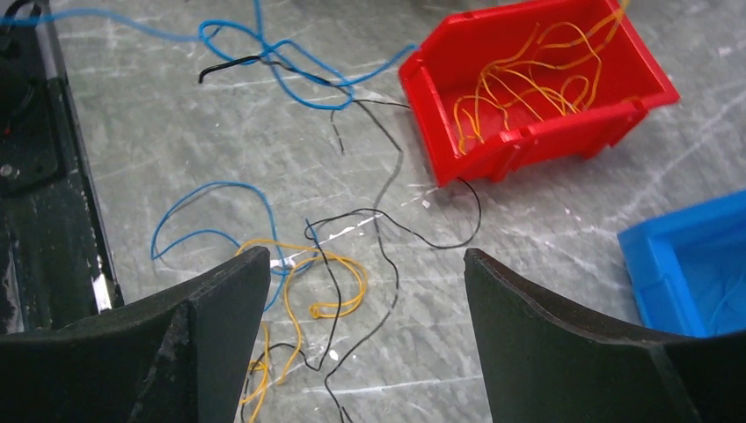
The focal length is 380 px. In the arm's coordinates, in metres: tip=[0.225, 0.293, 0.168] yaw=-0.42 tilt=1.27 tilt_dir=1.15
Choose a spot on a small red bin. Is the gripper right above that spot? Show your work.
Small red bin: at (478, 37)
Where the gripper would land: (372, 314)
Error right in the picture ≈ 0.088 m
Error up in the picture ≈ 0.216 m
Picture right, in the arm's axes = (cos(yaw), sin(yaw)) = (cos(-0.42), sin(-0.42)) = (0.913, -0.408)
Picture up, in the arm's axes = (-sin(yaw), cos(yaw)) = (0.408, 0.913)
Move = error right × picture right + error up × picture up = 0.088 × (0.913, -0.408) + 0.216 × (0.408, 0.913) = (0.168, 0.161) m
Target = tip + move = (0.225, 0.293) + (0.168, 0.161) = (0.393, 0.454) m
Distance to move = √(0.168² + 0.161²) = 0.233 m
Lined up (within 0.02 m)? 0.233 ≥ 0.02, so no
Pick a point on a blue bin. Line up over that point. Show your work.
Blue bin: at (684, 247)
Where the gripper would land: (372, 314)
Error right in the picture ≈ 0.246 m
Error up in the picture ≈ 0.047 m
Picture right, in the arm's axes = (cos(yaw), sin(yaw)) = (cos(-0.42), sin(-0.42)) = (0.913, -0.408)
Picture up, in the arm's axes = (-sin(yaw), cos(yaw)) = (0.408, 0.913)
Move = error right × picture right + error up × picture up = 0.246 × (0.913, -0.408) + 0.047 × (0.408, 0.913) = (0.244, -0.057) m
Target = tip + move = (0.225, 0.293) + (0.244, -0.057) = (0.469, 0.236) m
Distance to move = √(0.244² + (-0.057)²) = 0.251 m
Already lined up (within 0.02 m)? 0.251 ≥ 0.02, so no
